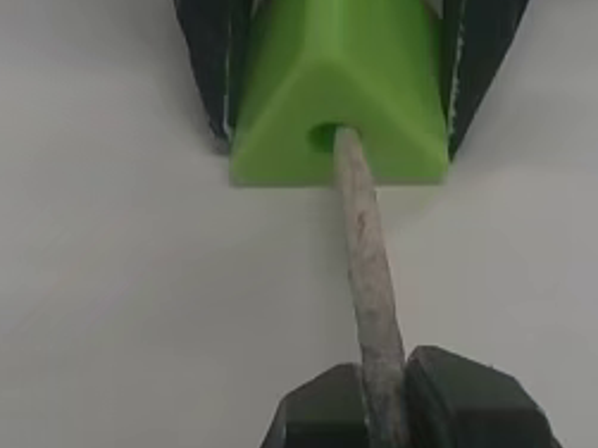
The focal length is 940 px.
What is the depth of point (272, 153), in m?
0.130
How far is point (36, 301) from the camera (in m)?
0.127
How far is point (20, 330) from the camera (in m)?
0.126
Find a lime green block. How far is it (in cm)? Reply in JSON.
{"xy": [344, 32], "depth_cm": 12.1}
